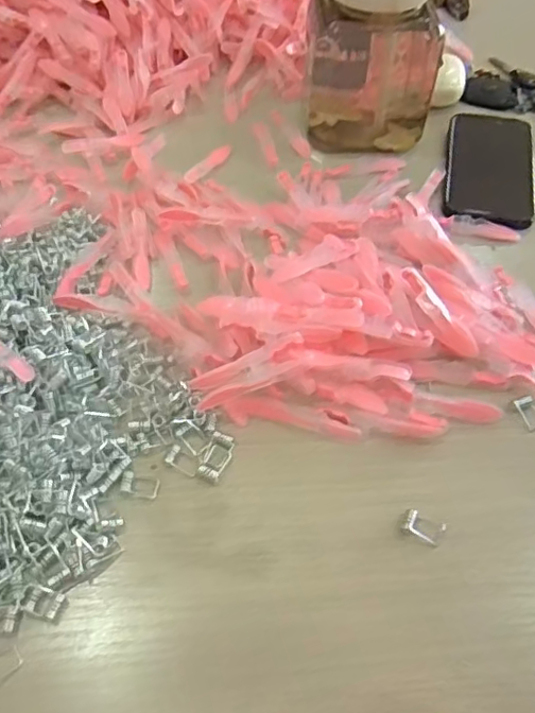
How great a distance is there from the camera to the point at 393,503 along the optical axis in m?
0.359

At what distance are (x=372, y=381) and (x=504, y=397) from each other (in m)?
0.089

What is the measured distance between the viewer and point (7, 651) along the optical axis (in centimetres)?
29.9

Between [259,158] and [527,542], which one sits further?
[259,158]

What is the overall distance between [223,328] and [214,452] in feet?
0.266

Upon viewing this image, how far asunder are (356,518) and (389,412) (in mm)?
73

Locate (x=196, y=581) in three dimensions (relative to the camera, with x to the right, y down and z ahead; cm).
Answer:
(-3.9, 12.5, 33.0)

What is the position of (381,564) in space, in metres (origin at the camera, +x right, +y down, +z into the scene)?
(0.063, 0.116, 0.337)

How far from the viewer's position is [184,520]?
0.351m

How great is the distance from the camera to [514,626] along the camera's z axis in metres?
0.323

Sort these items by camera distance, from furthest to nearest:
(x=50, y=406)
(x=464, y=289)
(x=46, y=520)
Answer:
(x=464, y=289), (x=50, y=406), (x=46, y=520)

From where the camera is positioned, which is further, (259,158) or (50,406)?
(259,158)

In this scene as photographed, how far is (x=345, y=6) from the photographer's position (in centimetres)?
50.6

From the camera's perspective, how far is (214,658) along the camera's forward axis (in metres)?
0.308

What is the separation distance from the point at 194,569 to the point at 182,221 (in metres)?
0.284

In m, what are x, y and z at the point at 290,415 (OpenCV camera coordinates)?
(0.015, 0.038, 0.390)

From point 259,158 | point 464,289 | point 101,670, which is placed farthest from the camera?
point 259,158

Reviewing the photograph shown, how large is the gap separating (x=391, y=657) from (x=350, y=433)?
12.8 centimetres

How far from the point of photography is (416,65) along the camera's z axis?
1.791ft

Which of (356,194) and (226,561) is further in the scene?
(356,194)

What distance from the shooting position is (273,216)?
513 mm

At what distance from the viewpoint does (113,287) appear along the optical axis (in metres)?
0.457

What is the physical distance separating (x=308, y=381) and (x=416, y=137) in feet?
1.061
